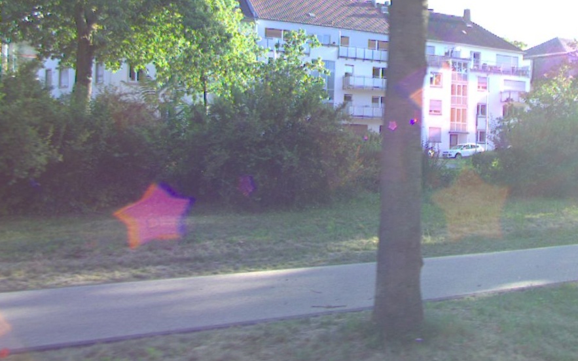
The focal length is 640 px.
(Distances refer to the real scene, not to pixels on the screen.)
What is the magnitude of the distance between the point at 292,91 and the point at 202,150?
180 cm

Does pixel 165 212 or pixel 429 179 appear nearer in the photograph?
pixel 165 212

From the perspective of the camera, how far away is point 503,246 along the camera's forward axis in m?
8.06

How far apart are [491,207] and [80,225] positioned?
269 inches

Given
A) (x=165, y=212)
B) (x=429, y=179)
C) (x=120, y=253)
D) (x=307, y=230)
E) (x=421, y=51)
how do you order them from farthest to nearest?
(x=429, y=179), (x=165, y=212), (x=307, y=230), (x=120, y=253), (x=421, y=51)

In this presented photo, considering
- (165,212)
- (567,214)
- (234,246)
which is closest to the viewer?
(234,246)

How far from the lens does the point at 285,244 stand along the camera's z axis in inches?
315

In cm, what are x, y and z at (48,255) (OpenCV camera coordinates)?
(-253, 75, 707)

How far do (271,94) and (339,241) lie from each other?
3.40m

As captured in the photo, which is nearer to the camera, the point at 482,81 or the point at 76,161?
the point at 76,161

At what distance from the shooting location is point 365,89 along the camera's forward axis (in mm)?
62243

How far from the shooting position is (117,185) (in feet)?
33.1

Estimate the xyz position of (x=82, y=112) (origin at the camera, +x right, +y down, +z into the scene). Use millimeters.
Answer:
(-2977, -956, 9533)

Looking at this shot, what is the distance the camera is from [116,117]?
10249mm

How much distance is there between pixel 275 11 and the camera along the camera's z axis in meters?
59.5

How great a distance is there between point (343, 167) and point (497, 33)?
2656 inches

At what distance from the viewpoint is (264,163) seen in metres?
10.4

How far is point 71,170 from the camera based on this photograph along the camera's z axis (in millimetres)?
9489

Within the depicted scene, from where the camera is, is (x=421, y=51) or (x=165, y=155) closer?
(x=421, y=51)

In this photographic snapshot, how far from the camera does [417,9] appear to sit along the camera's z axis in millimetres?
3987

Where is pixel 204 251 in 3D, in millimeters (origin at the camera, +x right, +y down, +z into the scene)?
(-964, 779, 7562)

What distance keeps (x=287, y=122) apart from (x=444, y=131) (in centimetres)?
5824

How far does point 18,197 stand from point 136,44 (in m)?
28.1
